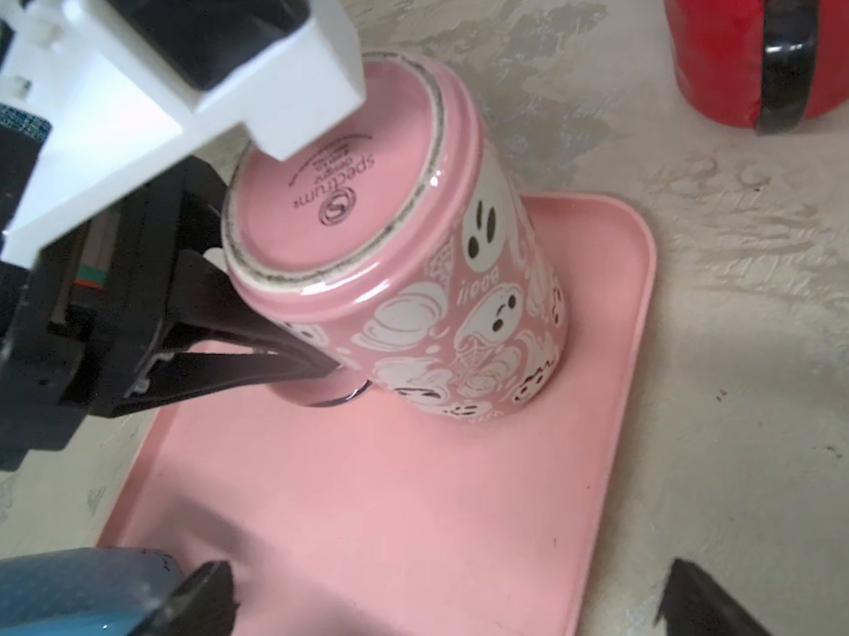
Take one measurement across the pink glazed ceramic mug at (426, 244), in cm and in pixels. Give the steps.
Physical span: about 6.8 cm
Opposite edges: (307, 341), (507, 180)
Span in the image = sqrt((507 - 307)^2 + (341 - 180)^2) = 257 px
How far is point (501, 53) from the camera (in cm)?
32.2
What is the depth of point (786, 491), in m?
0.174
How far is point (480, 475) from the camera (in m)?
0.220
